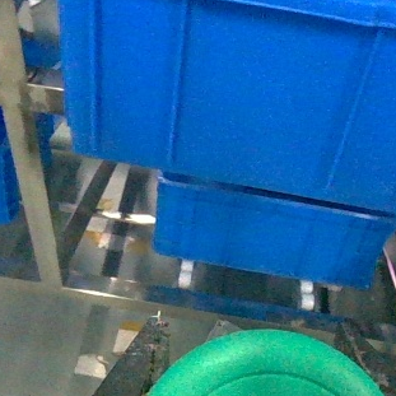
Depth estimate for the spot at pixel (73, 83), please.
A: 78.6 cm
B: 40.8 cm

B

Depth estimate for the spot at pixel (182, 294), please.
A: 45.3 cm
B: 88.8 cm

B

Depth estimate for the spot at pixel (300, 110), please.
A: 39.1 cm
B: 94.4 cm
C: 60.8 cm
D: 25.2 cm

A

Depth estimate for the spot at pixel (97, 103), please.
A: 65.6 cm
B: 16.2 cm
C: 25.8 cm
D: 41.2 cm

D

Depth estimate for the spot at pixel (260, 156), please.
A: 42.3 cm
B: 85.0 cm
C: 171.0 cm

A

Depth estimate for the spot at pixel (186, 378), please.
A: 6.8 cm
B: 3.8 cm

A

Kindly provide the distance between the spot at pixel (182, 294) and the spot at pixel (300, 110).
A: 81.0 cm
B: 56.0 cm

B

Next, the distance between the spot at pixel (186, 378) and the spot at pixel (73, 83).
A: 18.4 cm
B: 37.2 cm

B

